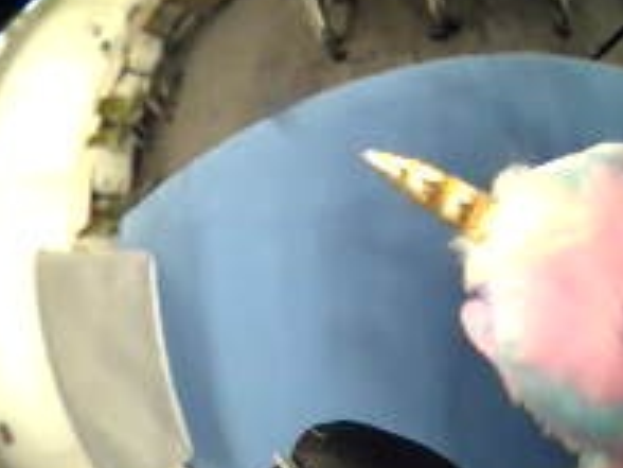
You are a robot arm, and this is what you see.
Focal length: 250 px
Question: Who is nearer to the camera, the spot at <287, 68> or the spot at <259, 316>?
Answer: The spot at <259, 316>.

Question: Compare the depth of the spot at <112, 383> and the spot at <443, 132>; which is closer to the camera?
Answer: The spot at <443, 132>.

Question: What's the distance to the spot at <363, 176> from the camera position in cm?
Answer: 13.2cm.

